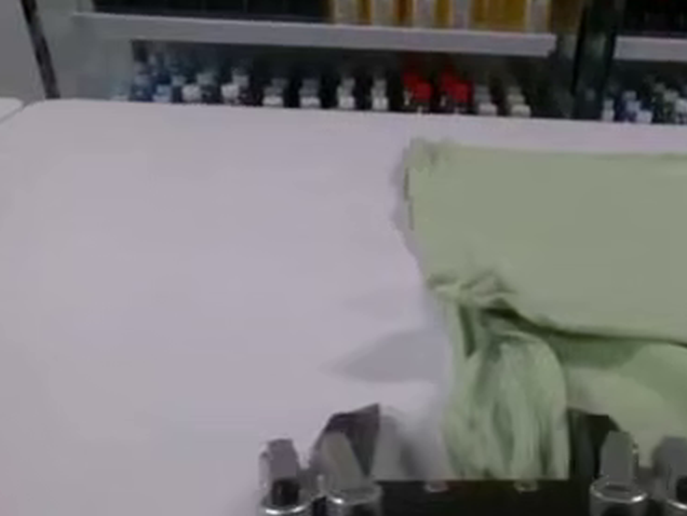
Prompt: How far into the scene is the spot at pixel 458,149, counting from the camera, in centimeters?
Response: 46.2

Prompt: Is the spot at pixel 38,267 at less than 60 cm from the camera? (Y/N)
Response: Y

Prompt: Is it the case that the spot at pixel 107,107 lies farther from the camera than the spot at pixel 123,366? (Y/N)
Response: Y

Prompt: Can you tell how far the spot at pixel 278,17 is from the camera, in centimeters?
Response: 116.8

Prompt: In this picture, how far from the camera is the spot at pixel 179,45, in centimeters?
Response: 143.5

